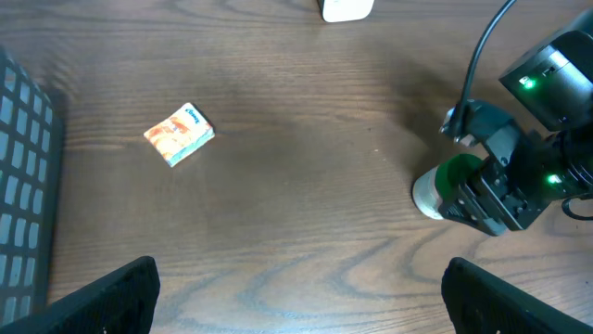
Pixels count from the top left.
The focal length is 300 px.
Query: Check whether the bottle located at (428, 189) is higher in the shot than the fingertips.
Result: Yes.
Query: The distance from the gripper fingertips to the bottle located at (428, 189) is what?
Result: It's 34.0 cm.
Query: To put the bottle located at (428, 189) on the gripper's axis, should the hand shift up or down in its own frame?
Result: Move down.
